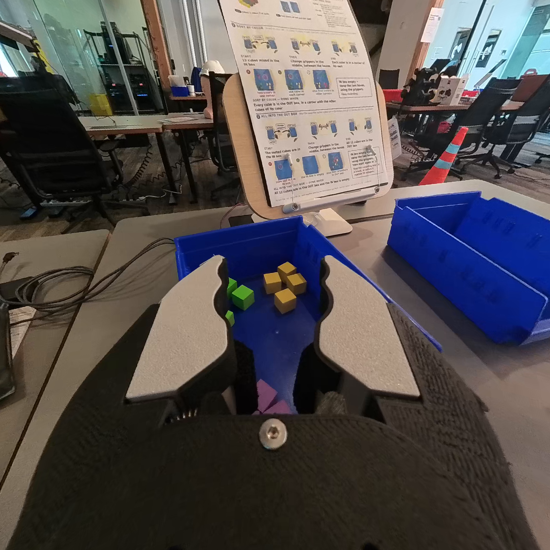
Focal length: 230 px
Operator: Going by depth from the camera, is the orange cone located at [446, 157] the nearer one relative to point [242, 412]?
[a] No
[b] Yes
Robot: a
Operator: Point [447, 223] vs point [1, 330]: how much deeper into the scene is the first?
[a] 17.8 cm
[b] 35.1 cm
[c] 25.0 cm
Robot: a
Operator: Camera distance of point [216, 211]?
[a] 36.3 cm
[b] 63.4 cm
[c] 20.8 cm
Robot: b
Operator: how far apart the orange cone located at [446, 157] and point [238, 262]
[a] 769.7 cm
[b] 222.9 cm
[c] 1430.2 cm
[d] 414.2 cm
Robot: b
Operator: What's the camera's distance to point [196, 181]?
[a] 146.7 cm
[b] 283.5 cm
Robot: b
